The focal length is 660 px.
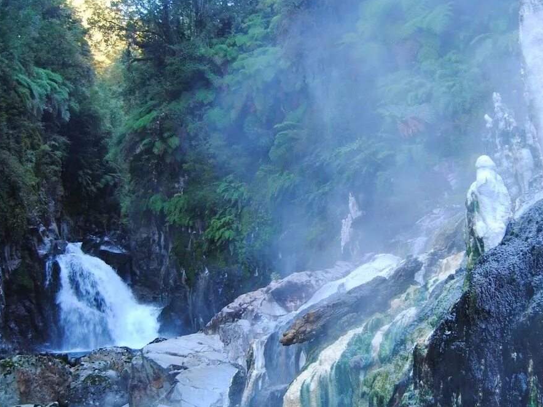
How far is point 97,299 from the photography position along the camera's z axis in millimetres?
25349

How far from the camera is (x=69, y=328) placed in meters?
24.5

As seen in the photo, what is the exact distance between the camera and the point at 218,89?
85.5ft

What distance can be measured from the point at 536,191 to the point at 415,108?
25.1 ft

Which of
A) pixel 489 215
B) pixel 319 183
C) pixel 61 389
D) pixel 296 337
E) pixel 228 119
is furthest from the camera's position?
pixel 228 119

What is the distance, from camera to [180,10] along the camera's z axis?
92.8ft

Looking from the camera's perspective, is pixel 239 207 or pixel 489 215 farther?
pixel 239 207

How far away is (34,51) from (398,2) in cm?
1766

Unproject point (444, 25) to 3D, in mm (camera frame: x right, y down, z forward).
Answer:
(4677, -4797, 17841)

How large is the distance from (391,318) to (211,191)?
1644 cm

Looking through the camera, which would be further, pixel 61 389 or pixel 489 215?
pixel 61 389

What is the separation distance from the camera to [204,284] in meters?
23.5

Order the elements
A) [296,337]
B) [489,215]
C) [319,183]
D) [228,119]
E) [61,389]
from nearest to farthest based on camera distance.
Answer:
[489,215]
[296,337]
[61,389]
[319,183]
[228,119]

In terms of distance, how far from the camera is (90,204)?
32.4 meters

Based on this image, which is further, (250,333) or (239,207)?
(239,207)

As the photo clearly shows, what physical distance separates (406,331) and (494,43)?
1083 cm

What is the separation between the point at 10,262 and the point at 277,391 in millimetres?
17282

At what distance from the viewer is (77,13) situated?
38411 mm

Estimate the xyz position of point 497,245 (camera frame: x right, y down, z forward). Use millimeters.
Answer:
(2088, 391, 5964)

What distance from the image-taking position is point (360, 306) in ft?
34.6

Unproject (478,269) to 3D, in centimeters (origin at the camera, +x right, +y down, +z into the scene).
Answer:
(181, 58, 565)

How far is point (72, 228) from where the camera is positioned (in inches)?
1205

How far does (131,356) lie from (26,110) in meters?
15.1
